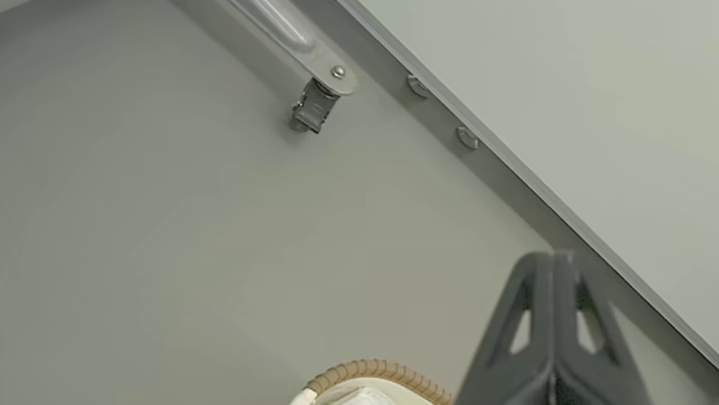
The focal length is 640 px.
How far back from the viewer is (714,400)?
2.986 feet

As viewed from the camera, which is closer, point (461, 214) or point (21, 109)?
point (21, 109)

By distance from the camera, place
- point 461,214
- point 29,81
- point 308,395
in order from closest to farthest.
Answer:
point 308,395
point 29,81
point 461,214

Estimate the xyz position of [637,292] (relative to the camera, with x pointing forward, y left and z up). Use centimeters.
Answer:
(92.6, -43.5, -13.7)

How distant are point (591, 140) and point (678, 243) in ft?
0.63

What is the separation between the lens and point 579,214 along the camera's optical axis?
0.84m

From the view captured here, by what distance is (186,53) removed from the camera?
2.513ft

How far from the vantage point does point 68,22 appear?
70.9cm

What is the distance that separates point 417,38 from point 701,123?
14.32 inches

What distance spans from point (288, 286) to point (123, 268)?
0.14 meters

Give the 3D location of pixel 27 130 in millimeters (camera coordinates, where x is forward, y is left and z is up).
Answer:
(624, 271, 57)

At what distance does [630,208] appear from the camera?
0.80 meters

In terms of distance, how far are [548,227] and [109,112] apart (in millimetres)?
578

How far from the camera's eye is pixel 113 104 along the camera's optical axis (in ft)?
2.23

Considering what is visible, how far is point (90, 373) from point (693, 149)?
26.10 inches

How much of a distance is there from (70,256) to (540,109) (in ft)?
1.72

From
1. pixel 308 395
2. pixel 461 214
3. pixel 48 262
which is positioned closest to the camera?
pixel 308 395

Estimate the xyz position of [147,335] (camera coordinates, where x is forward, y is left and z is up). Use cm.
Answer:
(56.5, 16.9, -11.0)

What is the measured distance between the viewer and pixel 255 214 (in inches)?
27.12

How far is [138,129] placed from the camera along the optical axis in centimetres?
67.8

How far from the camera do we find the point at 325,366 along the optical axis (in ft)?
2.05

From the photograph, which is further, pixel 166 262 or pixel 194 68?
pixel 194 68
